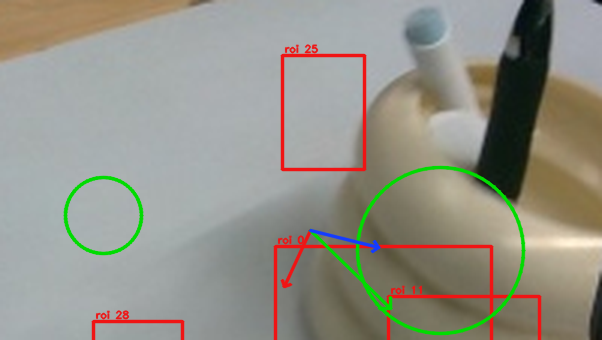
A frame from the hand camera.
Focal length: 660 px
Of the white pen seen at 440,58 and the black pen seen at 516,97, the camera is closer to the black pen.
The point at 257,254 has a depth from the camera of 272 mm.
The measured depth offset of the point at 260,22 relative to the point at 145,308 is 180 mm.
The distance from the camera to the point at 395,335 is 204 mm.
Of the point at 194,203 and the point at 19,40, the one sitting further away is the point at 19,40.
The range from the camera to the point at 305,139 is 338 mm.
